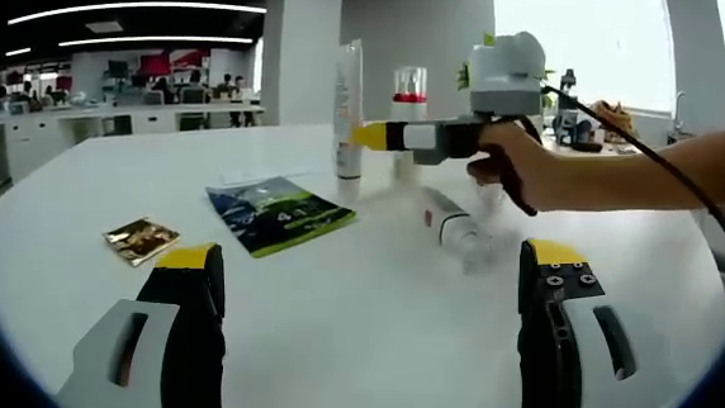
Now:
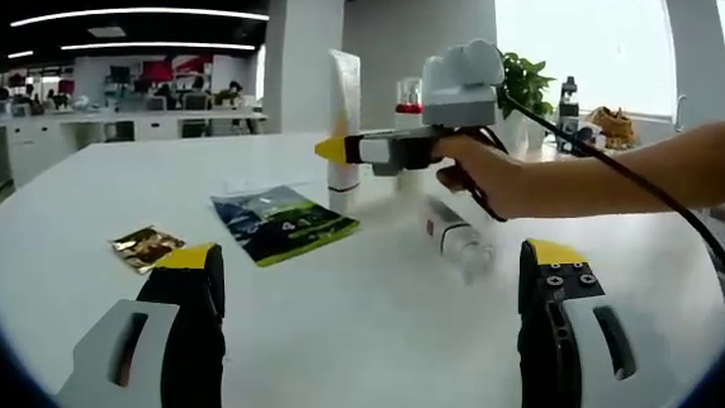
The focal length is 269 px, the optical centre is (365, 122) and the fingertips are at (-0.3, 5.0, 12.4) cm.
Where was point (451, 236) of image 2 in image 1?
[450, 227]
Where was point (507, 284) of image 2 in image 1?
[507, 275]
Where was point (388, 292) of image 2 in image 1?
[385, 283]
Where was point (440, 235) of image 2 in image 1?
[439, 225]
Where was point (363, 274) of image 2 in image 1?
[359, 265]
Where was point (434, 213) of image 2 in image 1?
[432, 203]
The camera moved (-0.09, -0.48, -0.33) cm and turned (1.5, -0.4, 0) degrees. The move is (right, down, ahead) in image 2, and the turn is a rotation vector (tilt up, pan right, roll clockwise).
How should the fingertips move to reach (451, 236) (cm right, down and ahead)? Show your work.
In image 1: (450, 227)
Lens distortion: too large to triangulate
Estimated depth ≈ 20.4 cm
Right of the camera ≈ 7.3 cm
Down from the camera ≈ 9.6 cm
Offset = (right, down, depth) − fingertips = (7.3, 9.6, 20.4) − (-0.3, 5.0, 12.4) = (7.6, 4.6, 8.0) cm
Between the fingers? no
